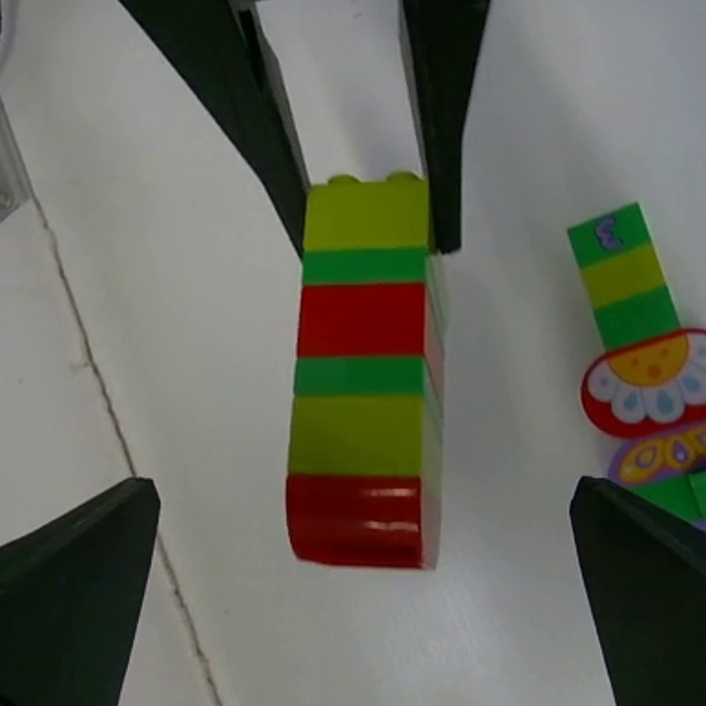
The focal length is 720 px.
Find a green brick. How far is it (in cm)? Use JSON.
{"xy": [637, 318], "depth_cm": 30.1}
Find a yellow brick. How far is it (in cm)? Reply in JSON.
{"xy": [615, 278], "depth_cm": 30.5}
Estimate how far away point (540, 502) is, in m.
0.342
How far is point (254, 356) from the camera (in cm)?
40.8
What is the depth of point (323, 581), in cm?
38.5
